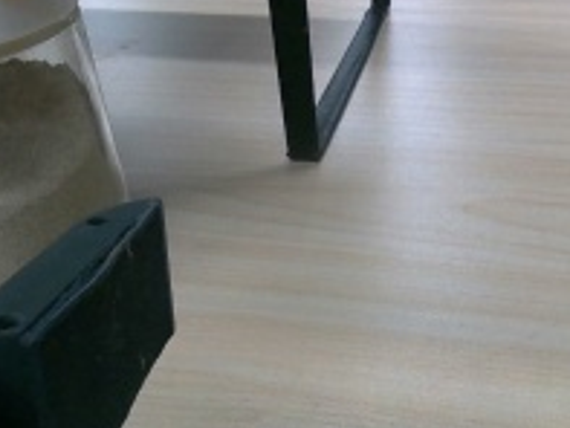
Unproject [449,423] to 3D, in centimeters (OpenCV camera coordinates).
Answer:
(5.3, 6.7, 19.9)

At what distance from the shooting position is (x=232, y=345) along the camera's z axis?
235 millimetres

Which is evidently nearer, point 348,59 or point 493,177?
point 493,177

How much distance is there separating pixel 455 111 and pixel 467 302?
0.16 meters

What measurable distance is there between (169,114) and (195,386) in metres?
0.21

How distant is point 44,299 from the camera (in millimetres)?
74

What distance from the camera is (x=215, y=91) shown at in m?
0.41

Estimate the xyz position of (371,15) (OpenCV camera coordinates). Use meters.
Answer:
(0.069, -0.157, 0.488)

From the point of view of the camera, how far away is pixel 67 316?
0.243 feet

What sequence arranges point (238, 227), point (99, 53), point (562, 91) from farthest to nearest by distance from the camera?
point (99, 53), point (562, 91), point (238, 227)

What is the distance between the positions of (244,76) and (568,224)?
237 mm

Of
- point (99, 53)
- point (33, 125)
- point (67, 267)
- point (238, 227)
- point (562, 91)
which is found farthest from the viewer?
point (99, 53)

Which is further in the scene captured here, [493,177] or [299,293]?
[493,177]

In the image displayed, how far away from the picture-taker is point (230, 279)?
26.4cm

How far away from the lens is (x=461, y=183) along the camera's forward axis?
0.31 m

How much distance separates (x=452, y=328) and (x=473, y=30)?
0.31 meters

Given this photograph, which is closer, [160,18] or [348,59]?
[348,59]

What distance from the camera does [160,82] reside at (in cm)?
42.4

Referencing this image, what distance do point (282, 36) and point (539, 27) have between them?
0.899 feet

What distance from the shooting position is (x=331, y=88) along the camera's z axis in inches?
15.35

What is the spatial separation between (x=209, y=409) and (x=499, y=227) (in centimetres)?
14.9

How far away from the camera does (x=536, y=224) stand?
27.6 centimetres

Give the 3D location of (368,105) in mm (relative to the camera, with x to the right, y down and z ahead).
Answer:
(52, -66, 381)
